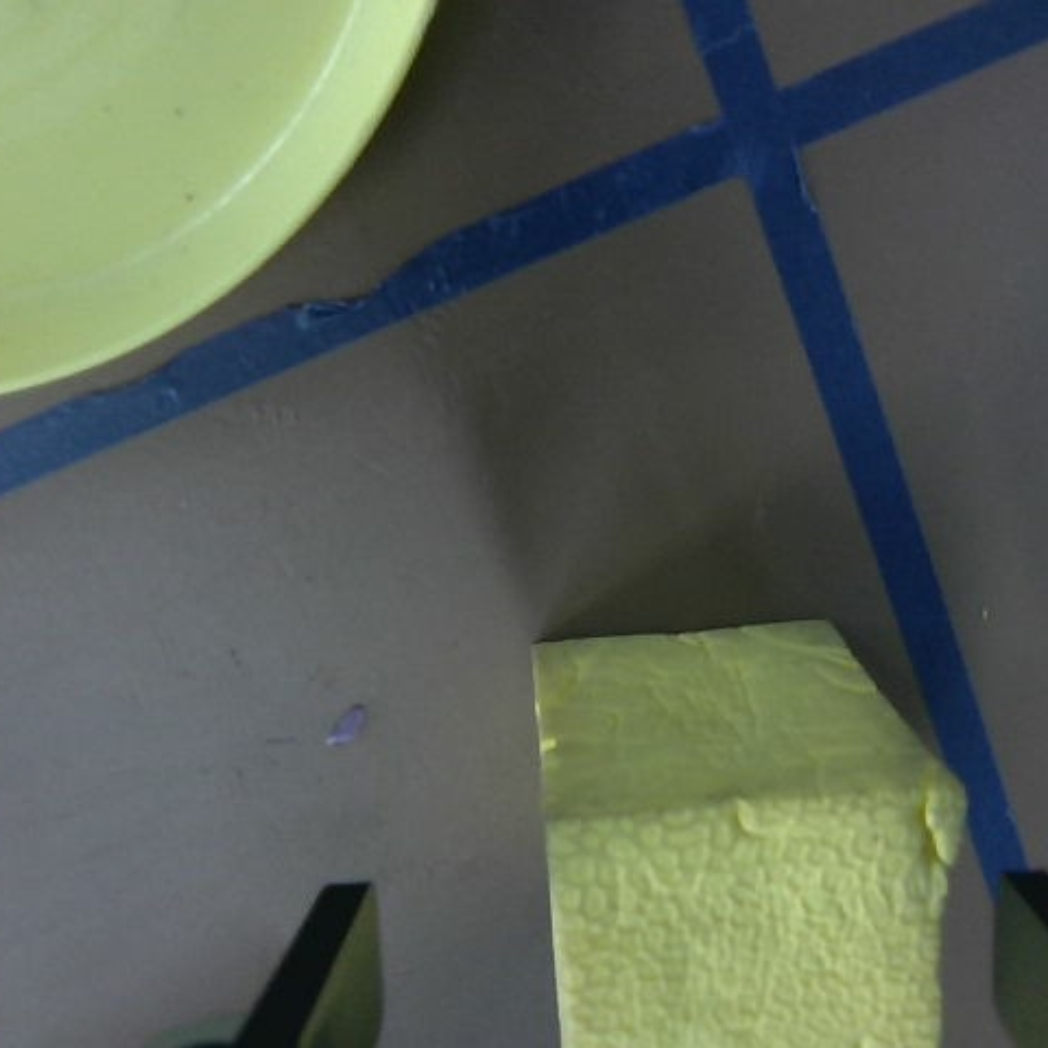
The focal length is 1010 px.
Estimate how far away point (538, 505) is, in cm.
18.5
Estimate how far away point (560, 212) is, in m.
0.17
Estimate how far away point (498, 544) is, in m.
0.19
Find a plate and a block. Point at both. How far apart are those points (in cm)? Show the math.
Plate: pixel (110, 158), depth ≈ 15.8 cm
Block: pixel (756, 828), depth ≈ 13.8 cm
Gap across the image ≈ 14.0 cm
Depth gap = 15.8 - 13.8 = 2.0 cm
Distance = √(gap across the image² + depth gap²) = √(14.0² + 2.0²) = 14.1 cm
